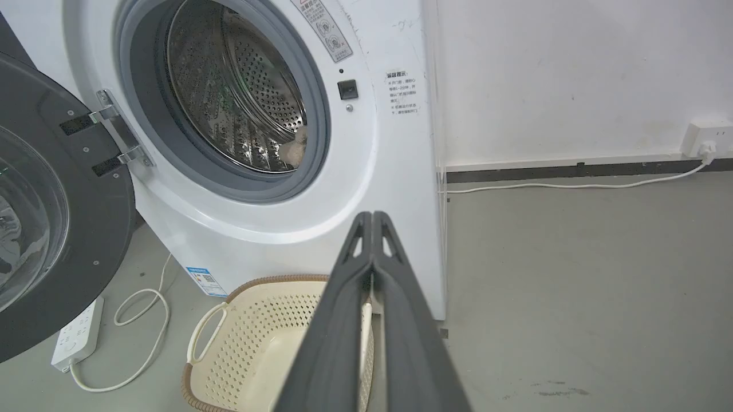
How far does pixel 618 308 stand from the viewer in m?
0.52

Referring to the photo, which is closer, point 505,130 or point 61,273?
point 61,273

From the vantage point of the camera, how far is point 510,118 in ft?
2.61

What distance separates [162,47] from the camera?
0.44 metres

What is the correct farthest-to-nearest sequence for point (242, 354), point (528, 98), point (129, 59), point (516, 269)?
point (528, 98), point (516, 269), point (242, 354), point (129, 59)

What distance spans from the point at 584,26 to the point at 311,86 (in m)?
0.70

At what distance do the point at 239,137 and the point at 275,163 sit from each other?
106mm

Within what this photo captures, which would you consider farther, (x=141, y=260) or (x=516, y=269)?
(x=141, y=260)

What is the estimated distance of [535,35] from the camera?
666mm

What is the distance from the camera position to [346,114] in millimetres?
359

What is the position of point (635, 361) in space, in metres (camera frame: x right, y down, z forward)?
(0.458, 0.267, 0.444)

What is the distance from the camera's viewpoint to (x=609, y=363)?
453mm

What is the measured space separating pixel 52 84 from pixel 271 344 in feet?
1.92

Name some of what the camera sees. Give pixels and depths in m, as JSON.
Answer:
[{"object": "white power strip", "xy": [78, 335], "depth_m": 0.702}, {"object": "cream basket", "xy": [252, 337], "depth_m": 0.582}, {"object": "washing machine", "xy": [395, 172], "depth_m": 0.369}]

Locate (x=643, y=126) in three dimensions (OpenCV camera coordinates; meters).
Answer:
(0.750, -0.206, 0.717)

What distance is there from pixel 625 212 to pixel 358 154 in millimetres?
750

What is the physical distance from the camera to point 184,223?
560 millimetres

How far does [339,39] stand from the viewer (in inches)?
12.15
